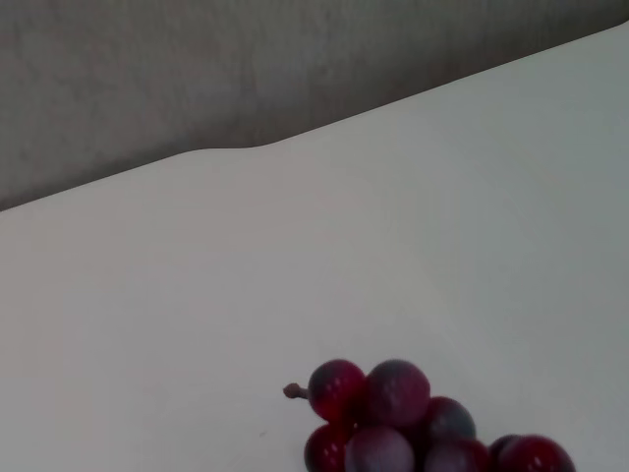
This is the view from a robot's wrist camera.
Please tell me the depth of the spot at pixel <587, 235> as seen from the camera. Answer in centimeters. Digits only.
31.1
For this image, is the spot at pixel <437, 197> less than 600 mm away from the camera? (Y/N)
Y
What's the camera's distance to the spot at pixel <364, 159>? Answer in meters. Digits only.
0.360
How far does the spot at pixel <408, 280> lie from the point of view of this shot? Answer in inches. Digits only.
11.8
